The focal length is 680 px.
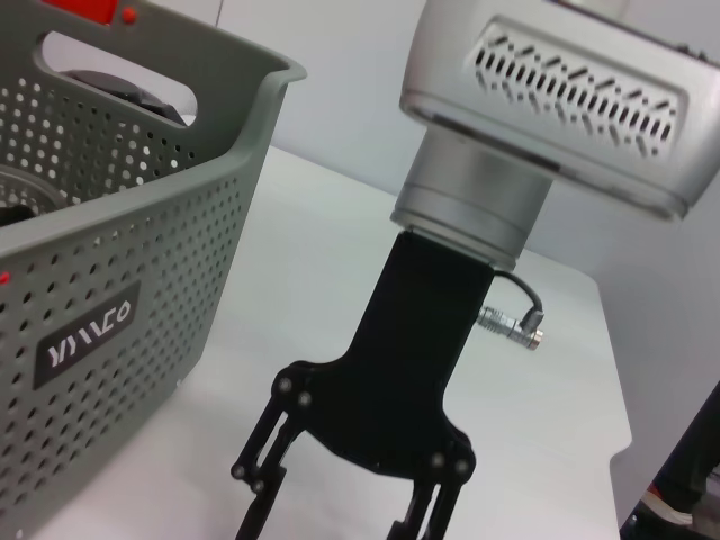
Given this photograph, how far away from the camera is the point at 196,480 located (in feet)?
1.123

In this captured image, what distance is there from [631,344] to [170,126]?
2.151ft

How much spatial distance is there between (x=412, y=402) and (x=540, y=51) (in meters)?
0.129

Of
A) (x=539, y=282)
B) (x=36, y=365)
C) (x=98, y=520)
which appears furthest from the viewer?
(x=539, y=282)

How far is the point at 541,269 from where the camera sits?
81.0 cm

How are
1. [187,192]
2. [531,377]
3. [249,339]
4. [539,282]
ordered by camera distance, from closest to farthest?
[187,192], [249,339], [531,377], [539,282]

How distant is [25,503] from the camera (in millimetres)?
261

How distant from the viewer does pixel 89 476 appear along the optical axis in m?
0.311

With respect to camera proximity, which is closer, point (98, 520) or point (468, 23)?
point (468, 23)

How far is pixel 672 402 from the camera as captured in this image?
0.861 metres

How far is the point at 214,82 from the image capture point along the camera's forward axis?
1.295ft

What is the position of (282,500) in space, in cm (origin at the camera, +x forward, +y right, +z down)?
(35.0, -3.6, 11.5)

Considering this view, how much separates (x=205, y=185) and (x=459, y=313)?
114 millimetres

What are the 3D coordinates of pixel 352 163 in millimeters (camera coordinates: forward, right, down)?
(880, 0, -142)

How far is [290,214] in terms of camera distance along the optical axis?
0.703m

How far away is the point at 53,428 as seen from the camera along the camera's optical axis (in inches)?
10.11

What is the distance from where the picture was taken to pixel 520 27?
0.196 metres

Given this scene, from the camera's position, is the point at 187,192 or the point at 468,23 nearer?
the point at 468,23

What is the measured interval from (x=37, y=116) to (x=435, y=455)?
1.091 ft

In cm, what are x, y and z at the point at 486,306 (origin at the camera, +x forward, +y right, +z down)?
(64.9, 12.6, 3.1)

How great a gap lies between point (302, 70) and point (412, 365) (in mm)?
181

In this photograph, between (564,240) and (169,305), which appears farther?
(564,240)

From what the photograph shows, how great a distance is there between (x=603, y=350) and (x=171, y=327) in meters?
0.463
